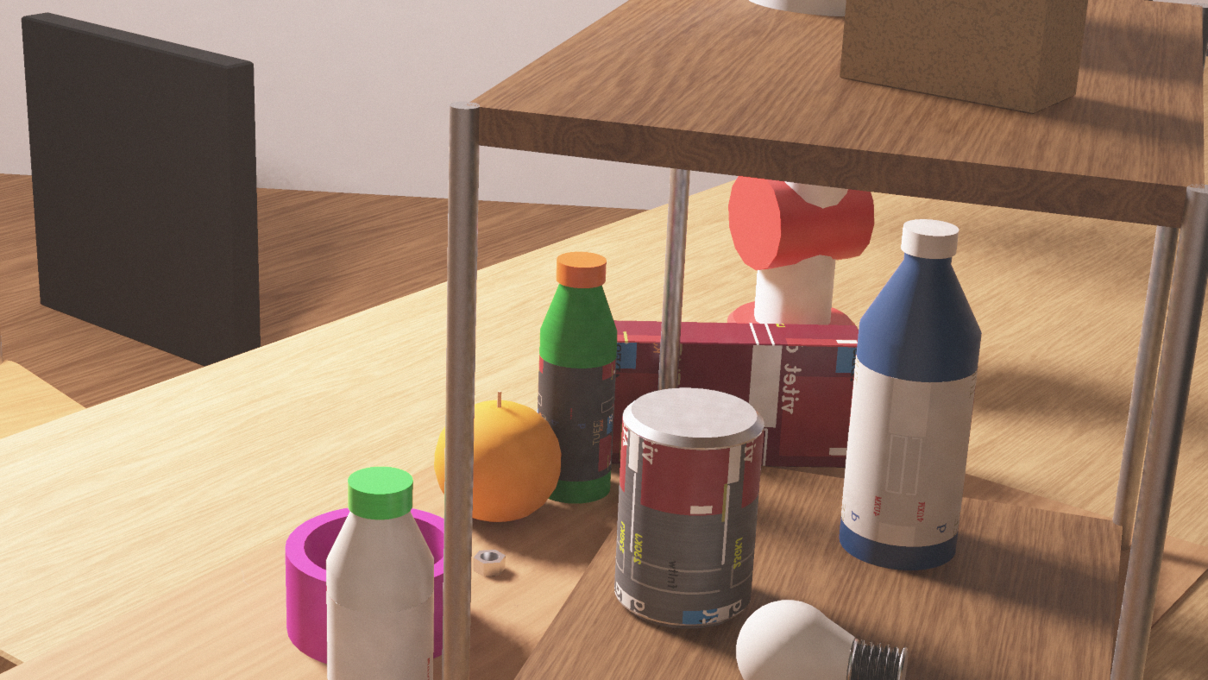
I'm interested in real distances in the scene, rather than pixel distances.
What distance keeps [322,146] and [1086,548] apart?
11.607ft

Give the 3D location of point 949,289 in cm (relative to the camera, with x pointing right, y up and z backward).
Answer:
(18.8, 2.7, -104.1)

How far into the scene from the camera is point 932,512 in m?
1.07

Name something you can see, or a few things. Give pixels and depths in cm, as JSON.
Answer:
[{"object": "bottle", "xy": [911, 410], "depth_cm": 104.7}]

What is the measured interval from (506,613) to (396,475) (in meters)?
0.19

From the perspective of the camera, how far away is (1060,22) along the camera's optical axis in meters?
0.79

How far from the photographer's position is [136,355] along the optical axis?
350.0 cm

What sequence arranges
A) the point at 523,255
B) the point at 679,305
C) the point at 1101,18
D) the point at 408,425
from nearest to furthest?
1. the point at 1101,18
2. the point at 679,305
3. the point at 408,425
4. the point at 523,255

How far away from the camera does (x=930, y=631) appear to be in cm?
101.7

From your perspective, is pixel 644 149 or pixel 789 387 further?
pixel 789 387

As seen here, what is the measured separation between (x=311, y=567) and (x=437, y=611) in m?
0.07

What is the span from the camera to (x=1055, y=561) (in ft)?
3.61

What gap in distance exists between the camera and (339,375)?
1.36 metres

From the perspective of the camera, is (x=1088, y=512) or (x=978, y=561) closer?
(x=978, y=561)

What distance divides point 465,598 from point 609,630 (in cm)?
18.0

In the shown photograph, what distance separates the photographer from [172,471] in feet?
3.95

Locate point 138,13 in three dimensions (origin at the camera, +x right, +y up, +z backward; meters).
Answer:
(-1.068, 0.749, -4.390)

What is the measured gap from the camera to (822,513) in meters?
1.15
